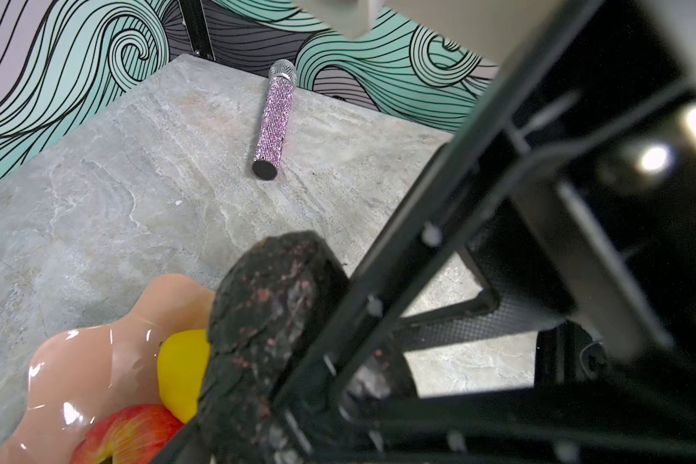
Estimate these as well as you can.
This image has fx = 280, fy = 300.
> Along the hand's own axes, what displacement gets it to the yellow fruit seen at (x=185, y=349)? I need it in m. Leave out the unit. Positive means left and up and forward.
(0.099, -0.065, 0.105)
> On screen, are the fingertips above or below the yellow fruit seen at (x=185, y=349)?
below
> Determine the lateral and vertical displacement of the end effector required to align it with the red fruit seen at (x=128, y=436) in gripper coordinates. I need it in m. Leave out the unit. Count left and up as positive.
(0.121, -0.089)
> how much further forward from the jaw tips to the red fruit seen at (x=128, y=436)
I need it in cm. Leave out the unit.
5.6
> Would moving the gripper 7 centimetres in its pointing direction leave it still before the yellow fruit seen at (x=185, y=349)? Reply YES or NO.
YES
